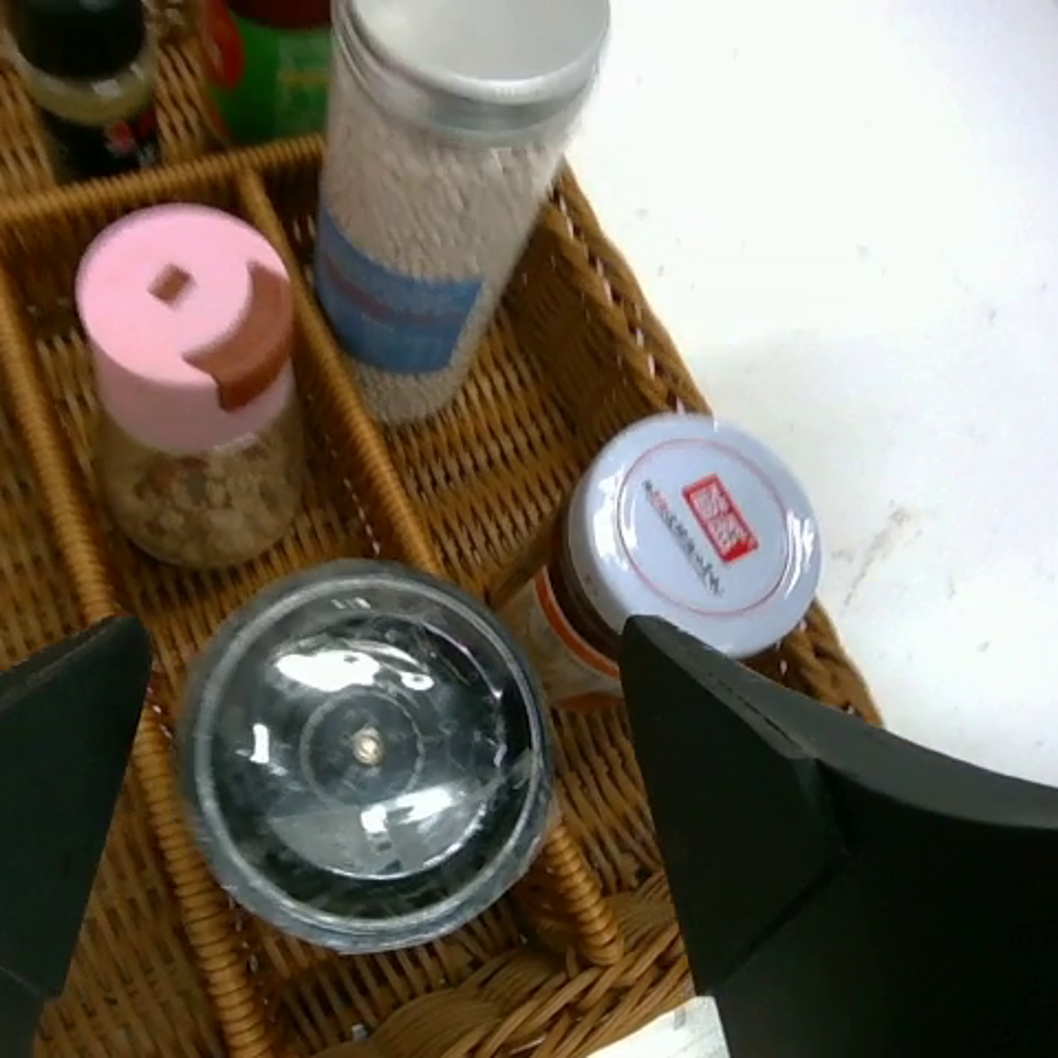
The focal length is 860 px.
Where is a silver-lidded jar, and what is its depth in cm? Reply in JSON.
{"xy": [459, 98], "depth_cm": 17.2}
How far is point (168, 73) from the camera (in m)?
0.341
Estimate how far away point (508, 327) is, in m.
0.329
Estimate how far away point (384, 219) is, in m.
0.209
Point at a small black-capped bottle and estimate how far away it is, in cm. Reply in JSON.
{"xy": [82, 49], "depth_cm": 22.8}
